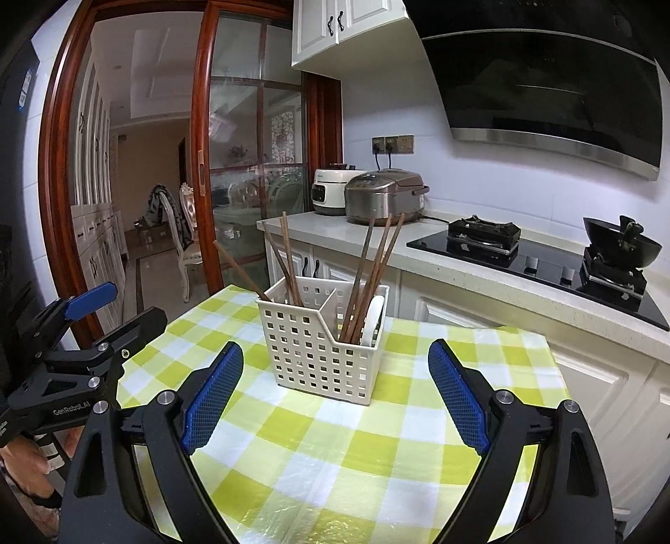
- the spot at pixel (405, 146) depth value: 1131 mm
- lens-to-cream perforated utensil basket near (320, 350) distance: 300 mm
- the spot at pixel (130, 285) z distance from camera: 2551 mm
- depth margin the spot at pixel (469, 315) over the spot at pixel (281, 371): 215 mm
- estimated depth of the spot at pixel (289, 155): 1381 mm
